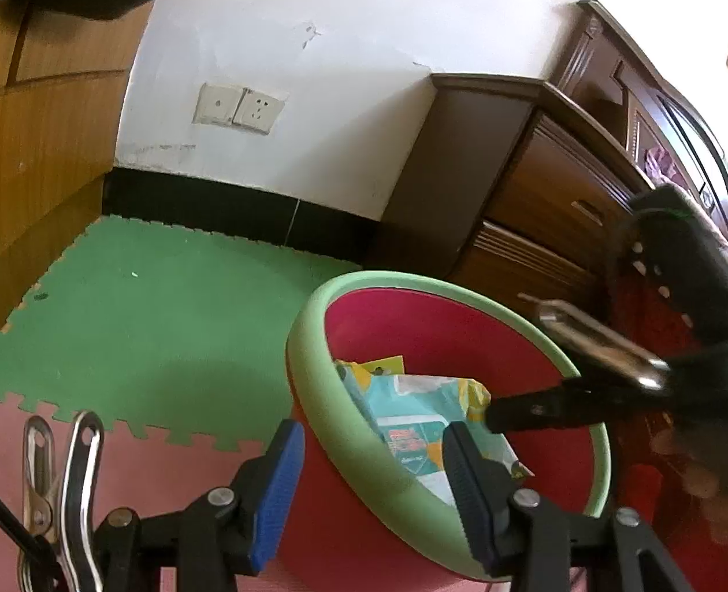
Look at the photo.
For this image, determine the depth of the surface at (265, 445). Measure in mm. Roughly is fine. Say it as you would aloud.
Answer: Three hundred eighty-nine millimetres.
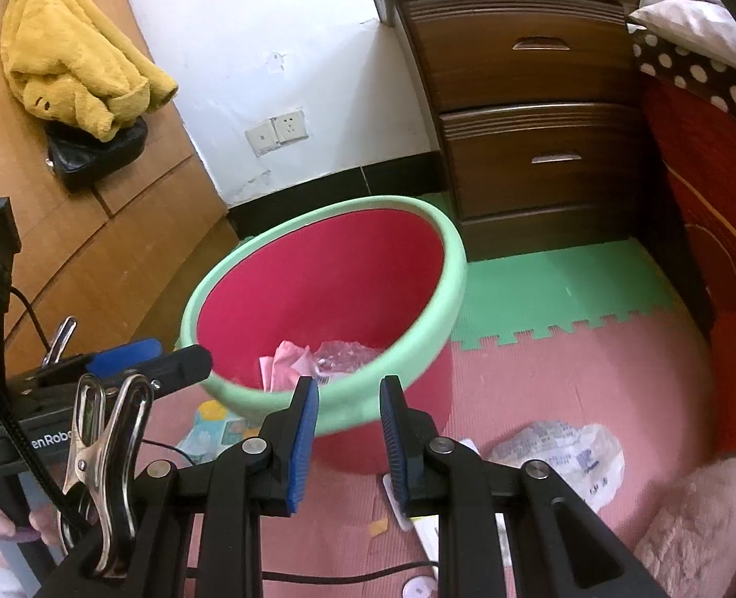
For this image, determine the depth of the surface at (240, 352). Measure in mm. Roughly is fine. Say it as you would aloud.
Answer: Three hundred fourteen millimetres.
